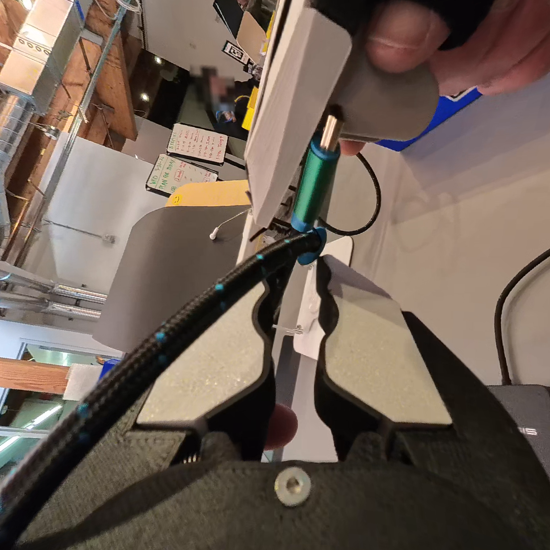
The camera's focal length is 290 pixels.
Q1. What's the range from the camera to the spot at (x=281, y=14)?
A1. About 4.2 inches.

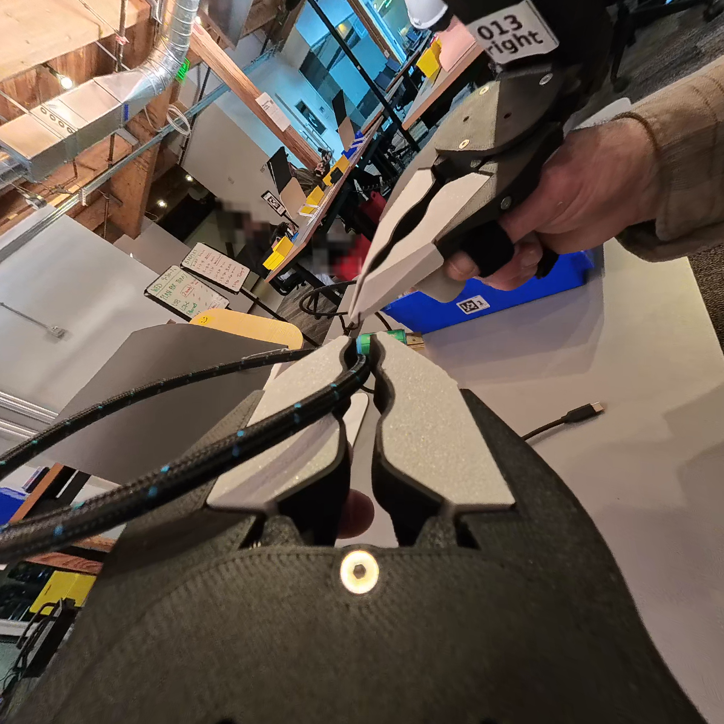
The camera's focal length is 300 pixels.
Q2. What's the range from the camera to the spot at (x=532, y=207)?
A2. About 6.4 inches.

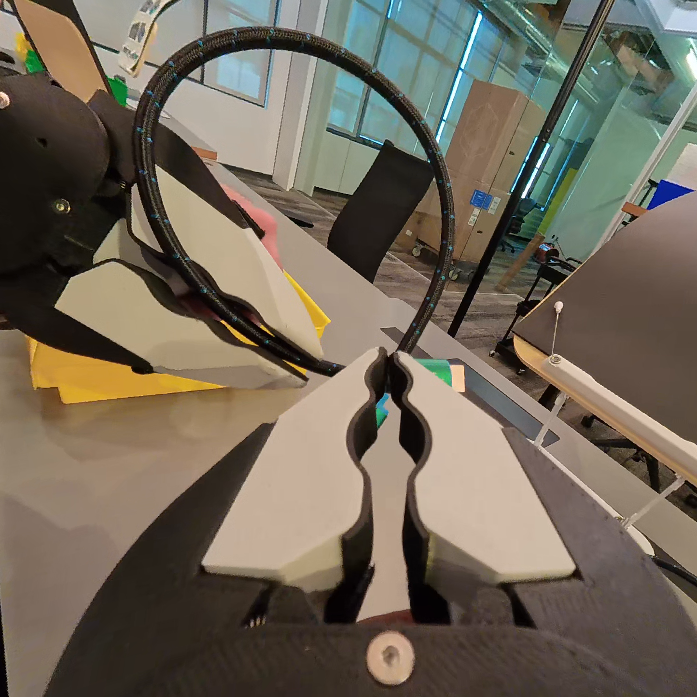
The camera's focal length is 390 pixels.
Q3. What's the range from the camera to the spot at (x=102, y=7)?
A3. About 159.6 inches.

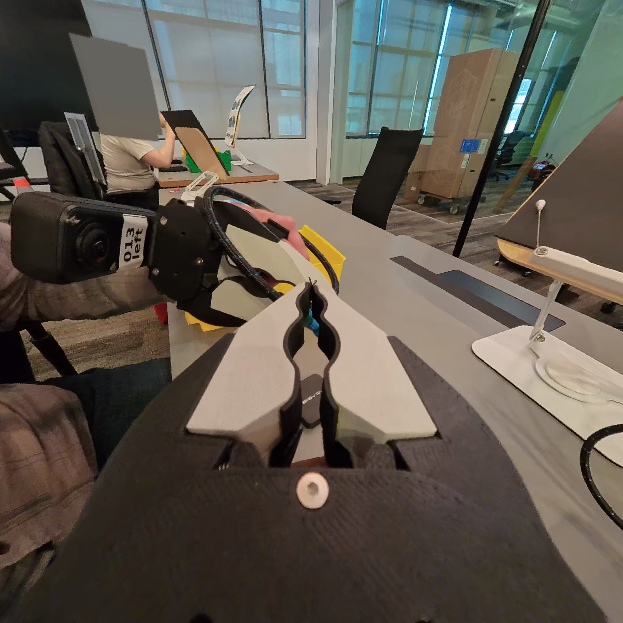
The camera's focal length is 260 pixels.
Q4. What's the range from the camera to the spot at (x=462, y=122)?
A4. About 120.6 inches.

